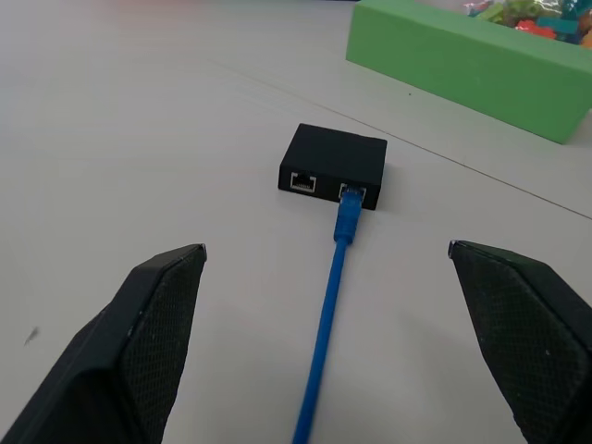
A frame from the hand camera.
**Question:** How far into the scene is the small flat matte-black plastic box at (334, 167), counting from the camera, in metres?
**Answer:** 0.202

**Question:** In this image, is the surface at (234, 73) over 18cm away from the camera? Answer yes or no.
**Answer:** yes

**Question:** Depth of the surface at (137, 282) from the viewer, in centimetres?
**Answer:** 7.2

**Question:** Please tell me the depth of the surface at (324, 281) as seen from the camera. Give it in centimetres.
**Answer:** 16.8

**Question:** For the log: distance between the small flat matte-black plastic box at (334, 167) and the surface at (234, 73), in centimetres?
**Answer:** 17.9

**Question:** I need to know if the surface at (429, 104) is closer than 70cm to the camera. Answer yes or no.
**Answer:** yes

